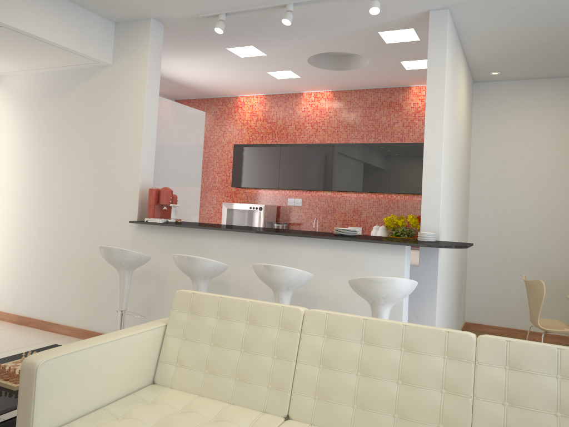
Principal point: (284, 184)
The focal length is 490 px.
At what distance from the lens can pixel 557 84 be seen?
601cm

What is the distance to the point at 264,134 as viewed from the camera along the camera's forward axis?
25.3 ft

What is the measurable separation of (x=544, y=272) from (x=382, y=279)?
3.84 m

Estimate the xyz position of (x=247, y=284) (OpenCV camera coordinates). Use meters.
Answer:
(-0.31, 0.84, 4.14)

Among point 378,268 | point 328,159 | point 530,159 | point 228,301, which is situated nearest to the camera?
point 228,301

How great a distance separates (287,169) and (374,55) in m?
2.21

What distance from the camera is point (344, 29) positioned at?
15.8 feet

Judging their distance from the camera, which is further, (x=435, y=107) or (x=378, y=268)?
(x=435, y=107)

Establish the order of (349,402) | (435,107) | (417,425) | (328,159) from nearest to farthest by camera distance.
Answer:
1. (417,425)
2. (349,402)
3. (435,107)
4. (328,159)

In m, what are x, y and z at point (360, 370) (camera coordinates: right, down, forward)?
(0.34, 0.83, 2.20)

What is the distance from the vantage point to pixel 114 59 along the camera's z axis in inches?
196

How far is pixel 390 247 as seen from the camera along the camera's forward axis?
364 cm

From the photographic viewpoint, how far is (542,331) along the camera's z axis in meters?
5.90

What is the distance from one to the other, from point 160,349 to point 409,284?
1.56m

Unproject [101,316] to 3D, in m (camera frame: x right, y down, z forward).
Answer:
(-1.79, 1.29, 4.81)

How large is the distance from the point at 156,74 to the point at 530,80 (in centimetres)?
453

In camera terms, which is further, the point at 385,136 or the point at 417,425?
the point at 385,136

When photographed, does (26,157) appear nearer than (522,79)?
Yes

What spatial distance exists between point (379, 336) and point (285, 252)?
1851 millimetres

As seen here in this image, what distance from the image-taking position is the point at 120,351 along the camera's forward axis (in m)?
2.38

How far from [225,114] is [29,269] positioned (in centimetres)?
388

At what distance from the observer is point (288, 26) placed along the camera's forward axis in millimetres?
4852

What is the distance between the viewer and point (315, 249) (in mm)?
3896
